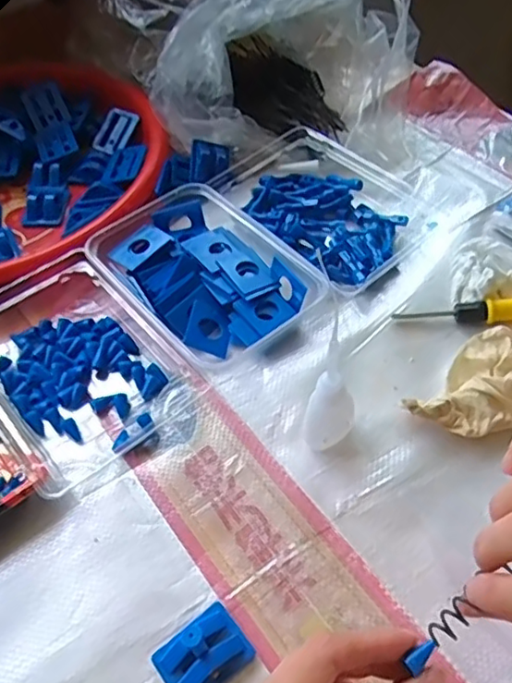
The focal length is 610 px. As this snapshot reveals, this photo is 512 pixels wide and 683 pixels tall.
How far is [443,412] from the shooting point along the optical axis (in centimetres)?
37.1

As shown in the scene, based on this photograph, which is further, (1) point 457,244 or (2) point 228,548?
(1) point 457,244

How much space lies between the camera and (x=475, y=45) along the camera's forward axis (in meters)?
1.58

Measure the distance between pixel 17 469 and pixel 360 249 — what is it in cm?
29.3

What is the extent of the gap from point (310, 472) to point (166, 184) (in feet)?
0.94

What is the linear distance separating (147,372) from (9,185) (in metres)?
0.27

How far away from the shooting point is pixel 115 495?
1.237ft

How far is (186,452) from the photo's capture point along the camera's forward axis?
1.279 feet

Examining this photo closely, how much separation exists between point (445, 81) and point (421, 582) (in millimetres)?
490

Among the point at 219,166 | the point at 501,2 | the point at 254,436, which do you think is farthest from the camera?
the point at 501,2

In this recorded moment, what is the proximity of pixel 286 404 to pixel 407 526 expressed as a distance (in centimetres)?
11.0

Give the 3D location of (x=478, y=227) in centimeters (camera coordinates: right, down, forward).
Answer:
(18.2, -9.3, 49.1)

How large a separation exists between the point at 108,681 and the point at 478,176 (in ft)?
1.58

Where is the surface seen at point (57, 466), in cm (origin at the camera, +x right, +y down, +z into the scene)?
(-12.6, 7.9, 39.1)

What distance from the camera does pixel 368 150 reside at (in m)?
0.53

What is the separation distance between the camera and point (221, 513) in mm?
362

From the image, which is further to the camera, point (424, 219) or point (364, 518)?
point (424, 219)

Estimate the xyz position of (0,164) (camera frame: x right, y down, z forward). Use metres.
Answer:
(-0.237, -0.165, 0.577)

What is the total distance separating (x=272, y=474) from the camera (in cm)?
37.2

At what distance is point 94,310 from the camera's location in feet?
1.55

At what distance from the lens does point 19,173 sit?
57.8 cm

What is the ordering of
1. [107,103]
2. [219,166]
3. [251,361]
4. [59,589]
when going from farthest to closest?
[107,103], [219,166], [251,361], [59,589]

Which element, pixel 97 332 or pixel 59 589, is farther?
pixel 97 332
